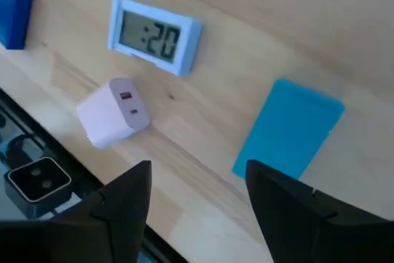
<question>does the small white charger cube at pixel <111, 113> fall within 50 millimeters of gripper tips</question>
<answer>No.</answer>
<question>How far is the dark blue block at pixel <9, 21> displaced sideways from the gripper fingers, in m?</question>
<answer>Left 0.170 meters.</answer>
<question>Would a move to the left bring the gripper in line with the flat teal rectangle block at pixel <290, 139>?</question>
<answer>No.</answer>
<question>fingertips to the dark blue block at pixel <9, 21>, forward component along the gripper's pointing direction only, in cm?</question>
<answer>14.6 centimeters.</answer>
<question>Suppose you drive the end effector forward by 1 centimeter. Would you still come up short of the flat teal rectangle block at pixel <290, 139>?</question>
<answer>Yes.</answer>
